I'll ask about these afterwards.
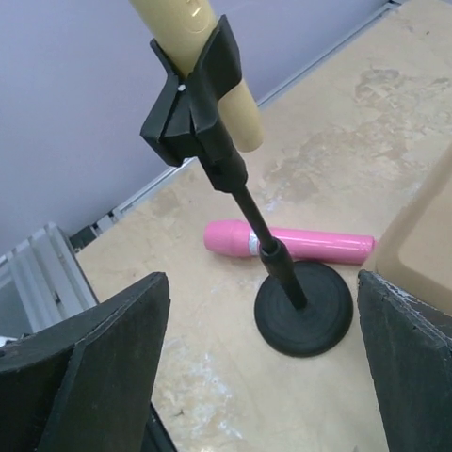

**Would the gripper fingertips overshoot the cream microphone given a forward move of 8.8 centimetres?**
no

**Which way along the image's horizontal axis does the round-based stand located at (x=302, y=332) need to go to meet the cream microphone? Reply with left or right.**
left

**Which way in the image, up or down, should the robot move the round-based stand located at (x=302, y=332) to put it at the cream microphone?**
up

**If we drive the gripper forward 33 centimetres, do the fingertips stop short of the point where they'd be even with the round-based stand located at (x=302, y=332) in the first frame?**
no

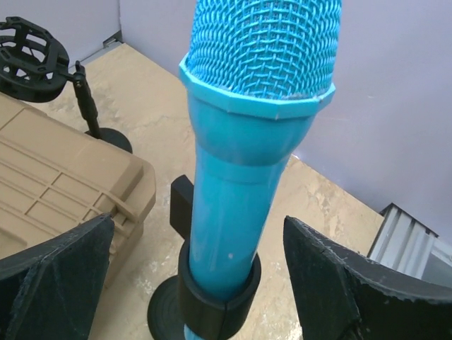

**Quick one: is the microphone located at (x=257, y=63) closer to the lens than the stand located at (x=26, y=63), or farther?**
closer

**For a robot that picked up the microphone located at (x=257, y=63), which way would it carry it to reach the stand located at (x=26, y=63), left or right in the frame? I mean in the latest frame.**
left

